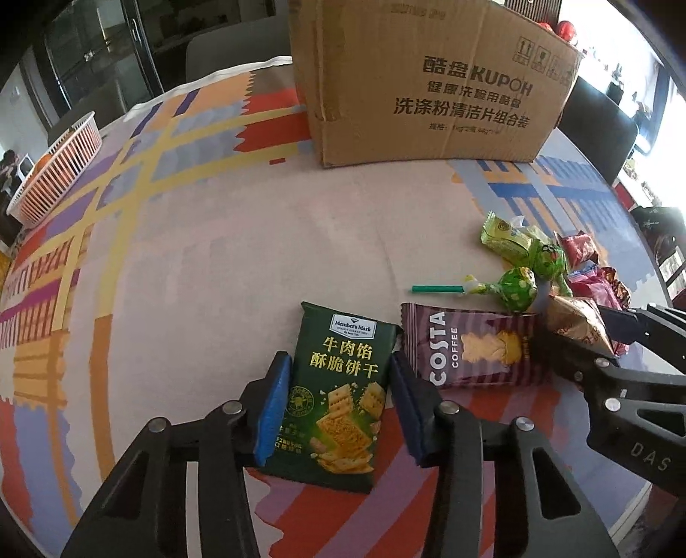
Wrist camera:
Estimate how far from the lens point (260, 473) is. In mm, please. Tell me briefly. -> Point (260, 473) sits 101mm from the camera.
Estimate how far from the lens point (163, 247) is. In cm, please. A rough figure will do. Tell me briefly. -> In camera coordinates, point (163, 247) has a depth of 16cm.
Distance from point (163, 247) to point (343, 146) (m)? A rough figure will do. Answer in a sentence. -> The vector from point (343, 146) to point (163, 247) has a length of 0.15m.
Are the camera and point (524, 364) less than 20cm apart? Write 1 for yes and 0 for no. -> 1
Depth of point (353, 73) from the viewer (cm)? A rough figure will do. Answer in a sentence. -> Seen from the camera, point (353, 73) lies at a depth of 11cm.
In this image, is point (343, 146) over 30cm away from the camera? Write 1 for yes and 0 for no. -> 0
